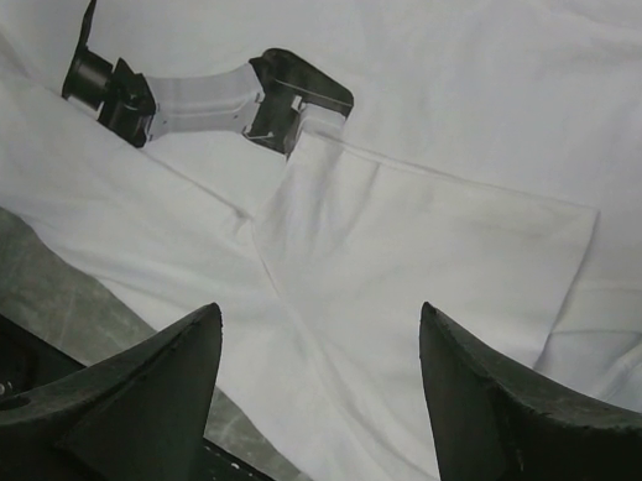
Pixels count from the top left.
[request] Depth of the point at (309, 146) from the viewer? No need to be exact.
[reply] Roughly 0.31m.
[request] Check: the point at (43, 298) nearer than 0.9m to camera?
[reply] yes
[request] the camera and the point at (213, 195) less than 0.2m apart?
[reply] no
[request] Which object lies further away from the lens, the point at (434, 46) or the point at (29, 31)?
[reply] The point at (29, 31), it's more distant.
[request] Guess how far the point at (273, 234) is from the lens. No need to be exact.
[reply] Around 0.32m.
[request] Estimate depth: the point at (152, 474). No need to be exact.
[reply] I'd estimate 0.09m.
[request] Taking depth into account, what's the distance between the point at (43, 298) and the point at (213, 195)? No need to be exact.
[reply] It's about 0.20m.
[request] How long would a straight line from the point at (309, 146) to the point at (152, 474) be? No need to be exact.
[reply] Somewhere around 0.24m.
